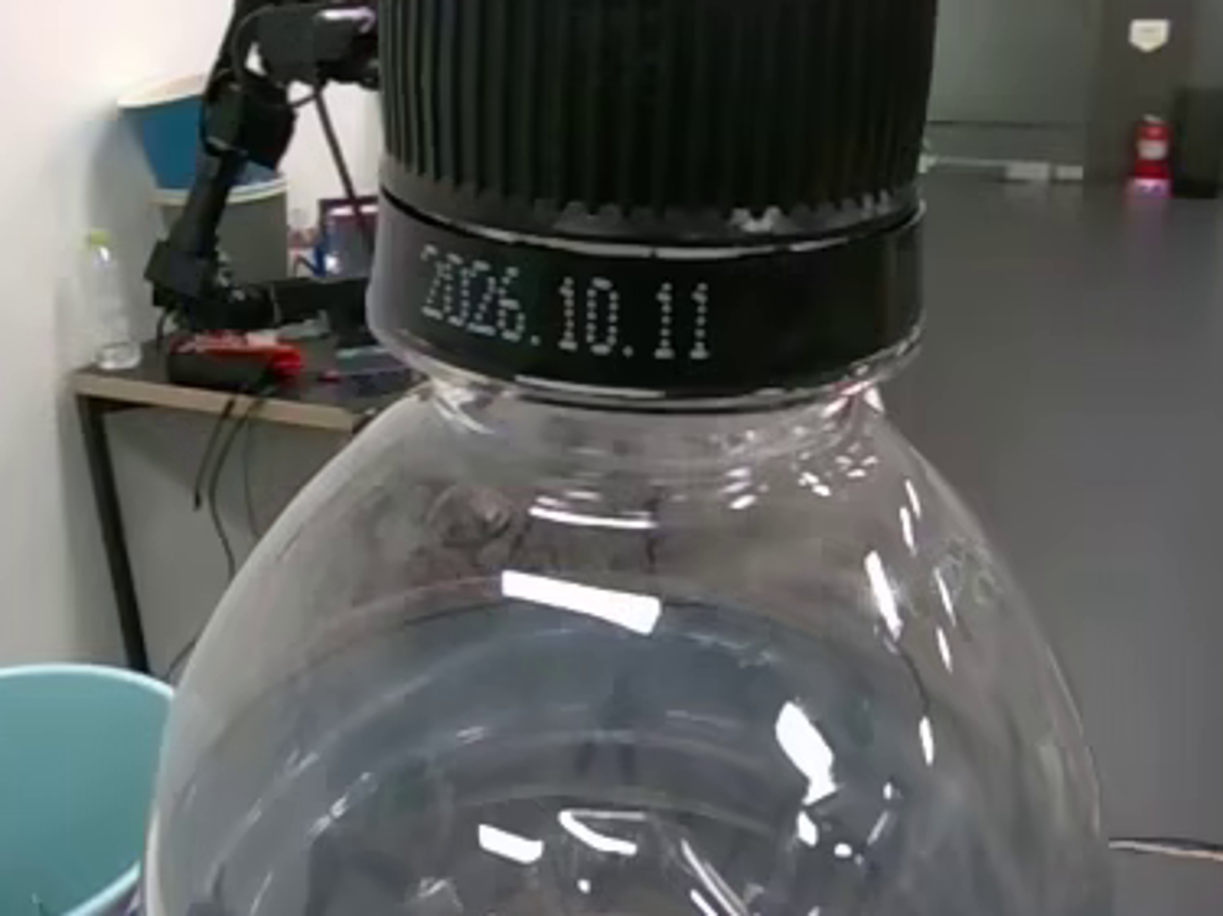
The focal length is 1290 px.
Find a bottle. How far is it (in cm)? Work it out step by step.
Location: (109, 321)
Endpoints: (94, 229), (120, 370)
Span in the image = √((120 − 94)² + (370 − 229)²) = 143 px
Physical span ≈ 20.8 cm
Distance = focal length × physical span ÷ span in the image = 1290 × 20.8 ÷ 143 = 187.6 cm
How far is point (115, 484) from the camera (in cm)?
194.6
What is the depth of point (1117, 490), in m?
3.04
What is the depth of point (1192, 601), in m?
2.56
